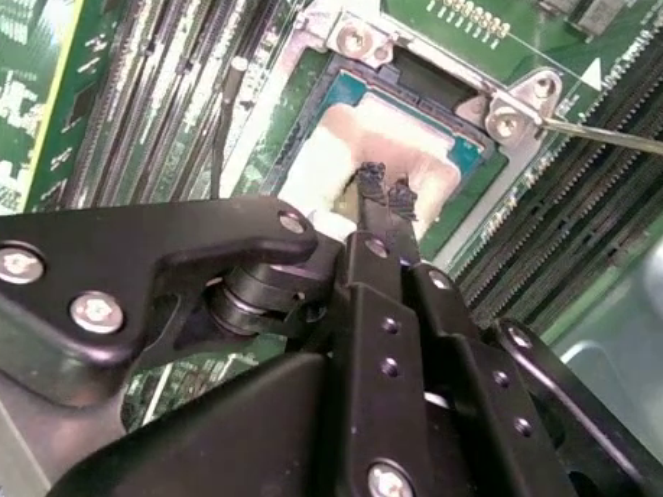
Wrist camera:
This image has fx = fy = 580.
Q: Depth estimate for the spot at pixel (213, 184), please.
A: 17 cm
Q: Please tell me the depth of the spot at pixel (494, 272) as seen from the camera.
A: 18 cm
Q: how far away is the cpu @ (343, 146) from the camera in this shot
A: 15 cm
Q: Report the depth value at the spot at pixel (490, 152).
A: 16 cm
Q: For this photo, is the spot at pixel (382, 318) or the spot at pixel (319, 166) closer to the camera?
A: the spot at pixel (382, 318)
